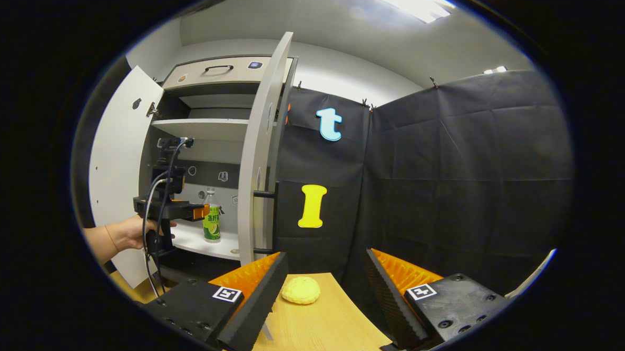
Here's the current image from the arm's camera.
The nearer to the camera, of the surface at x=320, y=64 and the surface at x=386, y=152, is the surface at x=386, y=152.
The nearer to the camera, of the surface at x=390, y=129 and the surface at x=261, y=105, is the surface at x=261, y=105.
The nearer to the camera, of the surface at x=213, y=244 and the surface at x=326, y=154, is the surface at x=213, y=244.
